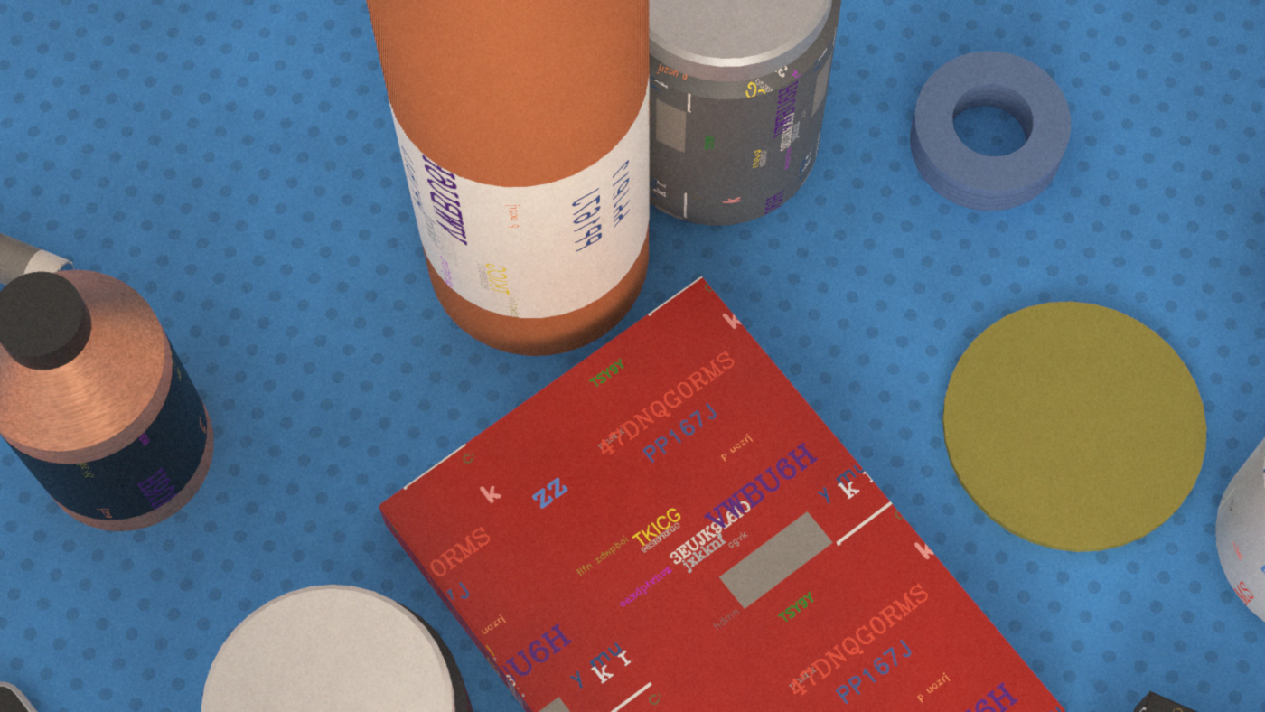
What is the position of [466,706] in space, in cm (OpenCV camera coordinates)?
(-5.4, 11.4, 74.3)

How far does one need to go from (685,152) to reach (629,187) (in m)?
0.06

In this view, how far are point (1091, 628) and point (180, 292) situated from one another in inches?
14.76

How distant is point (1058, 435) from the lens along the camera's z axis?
87.4 centimetres

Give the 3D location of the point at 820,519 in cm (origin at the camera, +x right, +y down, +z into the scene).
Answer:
(6.9, 6.0, 84.1)

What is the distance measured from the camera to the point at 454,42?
66.9 centimetres

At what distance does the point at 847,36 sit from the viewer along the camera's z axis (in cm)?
94.0

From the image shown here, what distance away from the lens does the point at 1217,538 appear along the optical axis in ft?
2.80

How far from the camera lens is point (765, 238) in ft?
2.98

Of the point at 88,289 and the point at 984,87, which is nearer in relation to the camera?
the point at 88,289

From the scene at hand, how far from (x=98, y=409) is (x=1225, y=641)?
41.8cm

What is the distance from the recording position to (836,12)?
2.667 feet

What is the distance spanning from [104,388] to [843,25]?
0.35 metres

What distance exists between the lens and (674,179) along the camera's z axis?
873 millimetres

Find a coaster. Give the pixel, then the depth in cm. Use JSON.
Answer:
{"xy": [1074, 426], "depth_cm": 87.5}

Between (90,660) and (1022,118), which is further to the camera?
(1022,118)

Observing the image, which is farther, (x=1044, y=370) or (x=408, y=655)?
(x=1044, y=370)

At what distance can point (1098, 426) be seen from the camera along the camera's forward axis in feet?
2.87
